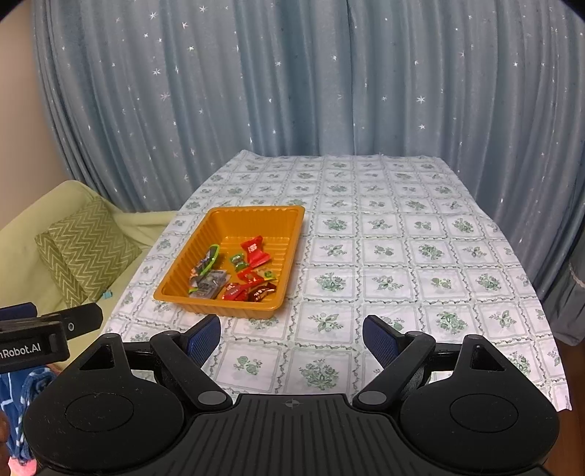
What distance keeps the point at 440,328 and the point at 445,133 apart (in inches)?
32.61

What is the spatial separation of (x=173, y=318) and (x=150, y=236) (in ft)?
3.055

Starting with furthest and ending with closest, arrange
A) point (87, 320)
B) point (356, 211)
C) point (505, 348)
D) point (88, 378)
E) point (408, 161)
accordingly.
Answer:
point (408, 161) → point (356, 211) → point (505, 348) → point (87, 320) → point (88, 378)

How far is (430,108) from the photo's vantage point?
0.782 m

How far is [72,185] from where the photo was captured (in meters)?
1.054

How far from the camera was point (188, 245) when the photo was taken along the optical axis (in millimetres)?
503

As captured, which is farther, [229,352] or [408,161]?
[408,161]

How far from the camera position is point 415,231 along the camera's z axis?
55.5cm

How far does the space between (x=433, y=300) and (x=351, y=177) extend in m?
0.492

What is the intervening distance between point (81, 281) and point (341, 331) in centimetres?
110.5

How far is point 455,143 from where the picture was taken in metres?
0.894

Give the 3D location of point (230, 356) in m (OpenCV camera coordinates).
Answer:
(-0.092, 0.154, 0.382)

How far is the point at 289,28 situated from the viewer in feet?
2.393

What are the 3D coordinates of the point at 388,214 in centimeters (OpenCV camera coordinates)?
(22.9, -9.3, 61.7)

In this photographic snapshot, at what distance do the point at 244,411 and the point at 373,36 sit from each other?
1.037 m

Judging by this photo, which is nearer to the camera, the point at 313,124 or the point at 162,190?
the point at 313,124

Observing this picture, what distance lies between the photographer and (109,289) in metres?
1.019

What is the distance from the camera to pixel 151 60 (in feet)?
2.566

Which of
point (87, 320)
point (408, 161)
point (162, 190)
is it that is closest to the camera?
point (87, 320)

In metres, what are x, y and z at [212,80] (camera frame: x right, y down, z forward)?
(-0.301, -0.657, 0.853)

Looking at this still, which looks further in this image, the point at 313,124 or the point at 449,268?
the point at 313,124

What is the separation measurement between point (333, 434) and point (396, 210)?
64.7 centimetres

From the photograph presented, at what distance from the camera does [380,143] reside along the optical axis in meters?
0.958
